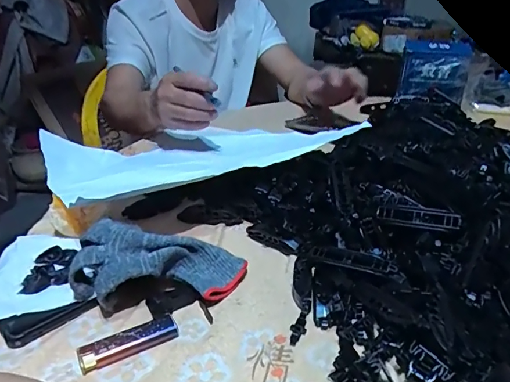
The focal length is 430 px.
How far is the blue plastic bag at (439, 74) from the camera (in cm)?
93.5
